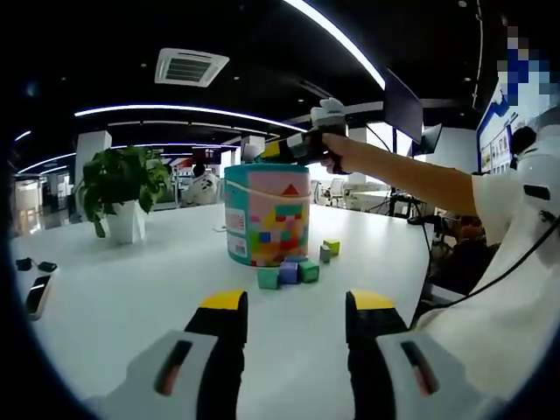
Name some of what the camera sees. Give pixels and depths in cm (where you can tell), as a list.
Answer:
- table [114, 297]
- tub [267, 214]: 34.0 cm
- loose blocks [289, 272]: 29.7 cm

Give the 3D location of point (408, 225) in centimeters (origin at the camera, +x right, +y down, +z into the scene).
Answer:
(50.8, 5.4, 70.0)

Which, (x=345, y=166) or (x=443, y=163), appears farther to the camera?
(x=443, y=163)

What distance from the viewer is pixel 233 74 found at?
2.479 m

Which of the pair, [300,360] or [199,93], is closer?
[300,360]

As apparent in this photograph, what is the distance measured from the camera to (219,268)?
1.119ft

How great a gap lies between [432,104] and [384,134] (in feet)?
5.647

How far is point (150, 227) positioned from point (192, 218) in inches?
8.47

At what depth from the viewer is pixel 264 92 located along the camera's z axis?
3363 millimetres

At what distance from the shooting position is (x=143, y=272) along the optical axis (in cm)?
27.2

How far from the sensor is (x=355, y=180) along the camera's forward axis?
4.720 meters

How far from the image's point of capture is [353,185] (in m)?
4.597

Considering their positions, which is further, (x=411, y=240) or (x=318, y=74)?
(x=318, y=74)

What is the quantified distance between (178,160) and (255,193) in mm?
7052

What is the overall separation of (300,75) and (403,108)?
272.5cm

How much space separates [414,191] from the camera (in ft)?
0.964

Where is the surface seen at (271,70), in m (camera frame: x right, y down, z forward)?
(-0.365, -2.493, 2.525)

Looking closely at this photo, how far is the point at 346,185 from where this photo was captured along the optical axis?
181.61 inches
